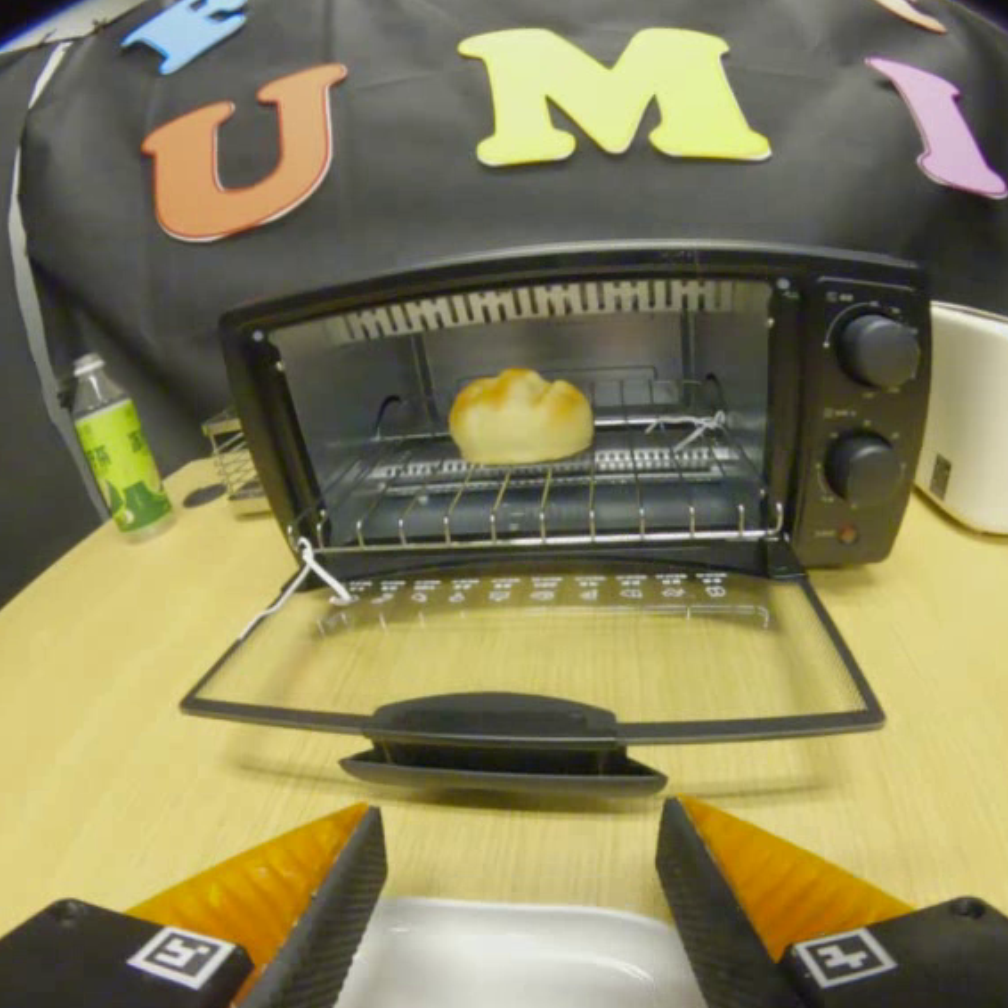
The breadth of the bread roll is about 7.0 centimeters.
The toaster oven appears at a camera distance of 28.2 centimeters.
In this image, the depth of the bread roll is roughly 26.4 centimeters.
